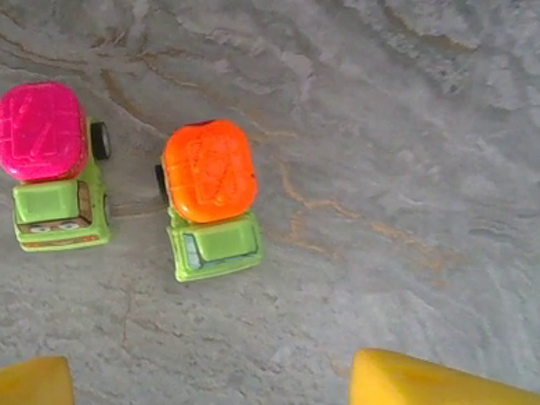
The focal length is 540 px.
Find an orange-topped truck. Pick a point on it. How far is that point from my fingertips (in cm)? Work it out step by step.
Where the fingertips would meet: at (212, 379), depth ~ 9.3 cm
Orange-topped truck: at (206, 174), depth ~ 15.5 cm
Forward = object depth - fingertip depth = 15.5 - 9.3 = 6.2 cm
Right of the fingertips ~ -0.1 cm
Down from the fingertips ~ -3.5 cm
Straight-line distance = sqrt(forward**2 + right**2 + down**2) = sqrt(6.2**2 + (-0.1)**2 + (-3.5)**2) = 7.1 cm
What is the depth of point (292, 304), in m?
0.19
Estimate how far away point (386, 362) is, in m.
0.08
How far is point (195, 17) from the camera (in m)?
0.20
